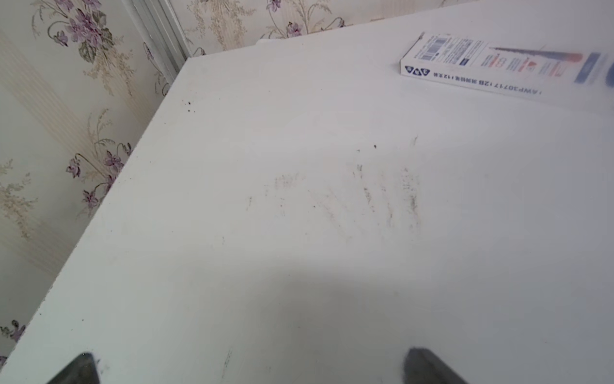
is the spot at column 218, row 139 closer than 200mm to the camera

no

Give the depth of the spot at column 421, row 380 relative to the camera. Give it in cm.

9.6cm

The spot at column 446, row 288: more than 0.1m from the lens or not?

yes

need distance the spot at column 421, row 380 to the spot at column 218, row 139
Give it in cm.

28.3cm

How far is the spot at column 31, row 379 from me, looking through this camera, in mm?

213mm

